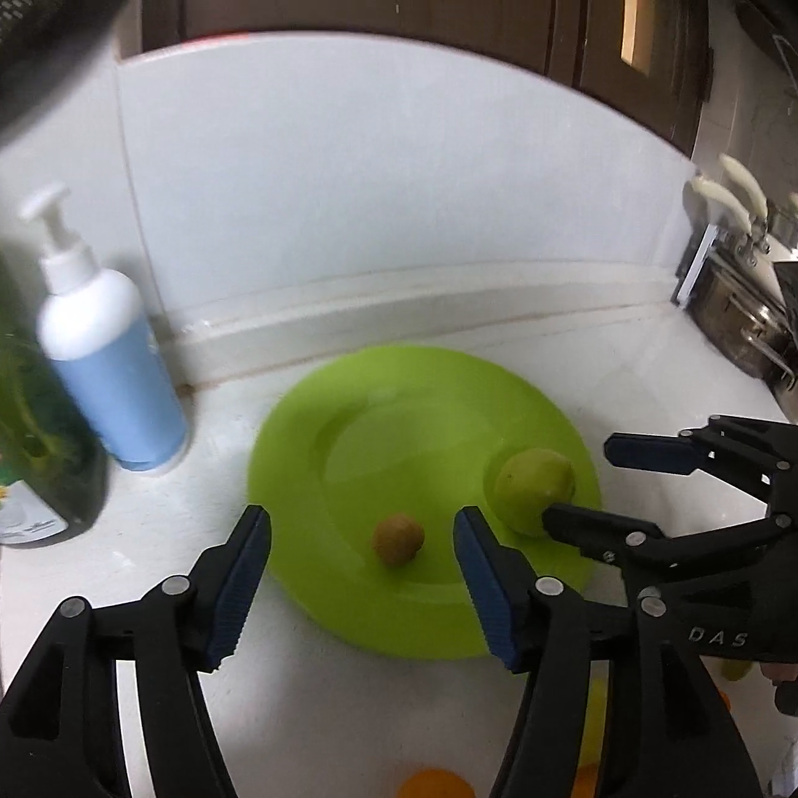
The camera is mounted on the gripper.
Operator: With a horizontal ruler's zero at the left edge of the photo, which has the smaller reading, the small green fruit near 535,477 or the small brown round fruit near 398,536?
Robot: the small brown round fruit
Operator: To decrease the gap between the small green fruit near 535,477 and the small brown round fruit near 398,536 by moving only the small green fruit near 535,477, do I sweep it right or left in the image?
Robot: left
